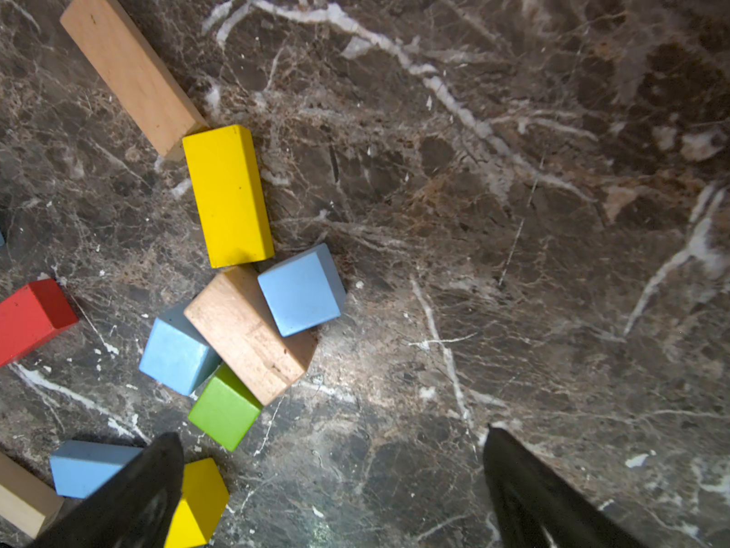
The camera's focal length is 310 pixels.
- Fingertip proximity: the blue cube @ 180,360 or the blue block @ 302,286?
= blue block
- In order to align with the yellow block @ 220,151, should the arm translate left or right?
= left
- Please tell me how far I should go up or down in the gripper's own frame to center on the yellow block @ 220,151. Give it in millimetres. A rough figure will do. Digits only. Use signs: + is down.
= -71
- In the direction the gripper is pointing, how far off is the yellow block @ 220,151, in millimetres? A rough figure will do. Digits only.
= 90
